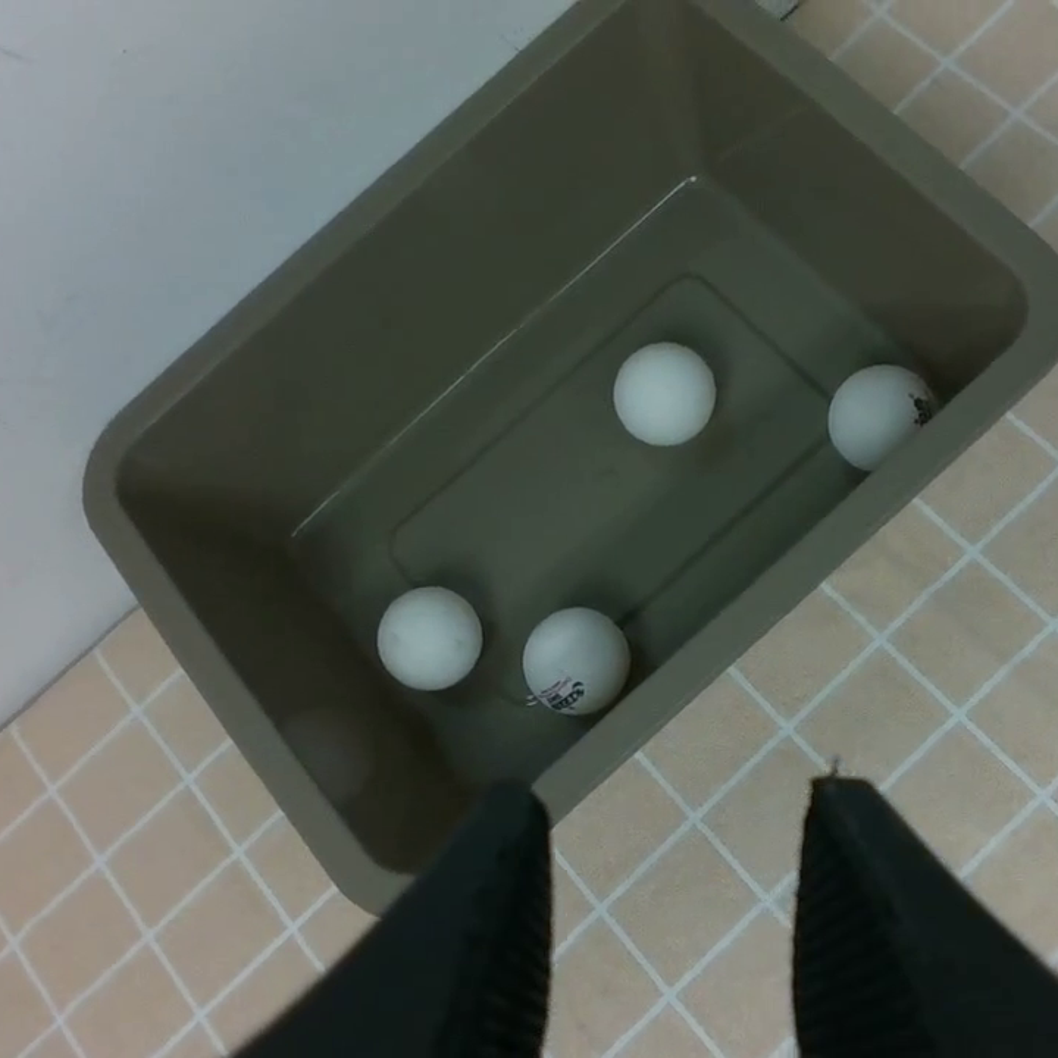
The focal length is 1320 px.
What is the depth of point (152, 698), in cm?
56.4
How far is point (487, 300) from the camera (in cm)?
55.1
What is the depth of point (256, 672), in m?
0.46
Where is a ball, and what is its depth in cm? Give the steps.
Location: (667, 384)
Edges: (664, 343), (664, 445)
Span in the image = 445 - 343 = 102 px
Actual span ~ 4.0 cm
Depth = focal length * actual span / span in the image = 1320 * 4.0 / 102 = 51.8 cm
